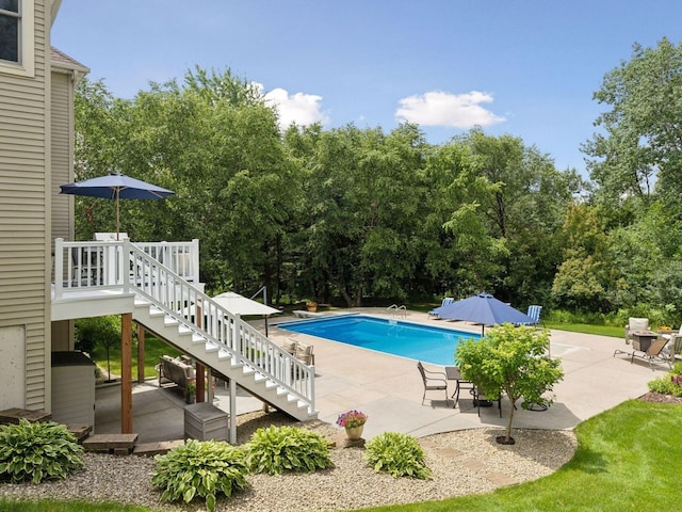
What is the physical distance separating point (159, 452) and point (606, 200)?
25.8m

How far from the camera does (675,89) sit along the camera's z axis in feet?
65.0

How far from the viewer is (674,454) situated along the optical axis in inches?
285

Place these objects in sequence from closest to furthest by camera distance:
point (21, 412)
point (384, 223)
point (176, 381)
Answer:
point (21, 412), point (176, 381), point (384, 223)

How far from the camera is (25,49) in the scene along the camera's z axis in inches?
266

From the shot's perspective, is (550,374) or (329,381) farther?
(329,381)

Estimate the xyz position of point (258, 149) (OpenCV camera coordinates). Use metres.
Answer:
(-4.07, -5.22, 22.30)

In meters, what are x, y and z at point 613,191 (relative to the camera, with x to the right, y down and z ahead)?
(14.45, -3.42, 24.02)

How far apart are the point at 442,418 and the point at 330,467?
3.32 meters

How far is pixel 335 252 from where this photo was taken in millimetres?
27469

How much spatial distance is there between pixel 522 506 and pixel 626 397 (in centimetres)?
621

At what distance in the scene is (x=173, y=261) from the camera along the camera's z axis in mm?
9070

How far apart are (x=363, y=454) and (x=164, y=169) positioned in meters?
15.6

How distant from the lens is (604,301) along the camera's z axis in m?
21.2

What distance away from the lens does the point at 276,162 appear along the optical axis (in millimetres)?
22875

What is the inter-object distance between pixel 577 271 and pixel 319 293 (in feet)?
48.8

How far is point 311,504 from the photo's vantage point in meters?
5.12

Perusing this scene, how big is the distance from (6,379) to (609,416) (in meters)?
10.5

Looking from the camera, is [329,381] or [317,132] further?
[317,132]

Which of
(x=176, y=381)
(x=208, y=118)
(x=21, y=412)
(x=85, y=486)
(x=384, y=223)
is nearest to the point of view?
(x=85, y=486)

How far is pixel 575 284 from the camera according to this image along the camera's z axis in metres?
21.2

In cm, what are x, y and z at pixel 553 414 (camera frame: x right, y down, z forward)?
(425, 316, 904)

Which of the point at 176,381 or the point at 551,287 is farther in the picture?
the point at 551,287
